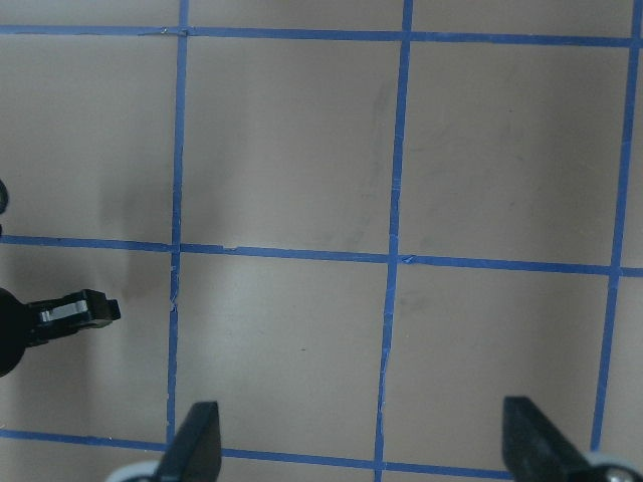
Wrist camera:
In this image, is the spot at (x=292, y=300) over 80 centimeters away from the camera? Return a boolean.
False
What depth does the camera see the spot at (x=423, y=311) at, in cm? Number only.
51.8
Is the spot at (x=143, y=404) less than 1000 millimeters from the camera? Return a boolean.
True
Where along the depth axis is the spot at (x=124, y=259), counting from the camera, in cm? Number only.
53.4
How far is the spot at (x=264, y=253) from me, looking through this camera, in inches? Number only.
20.7
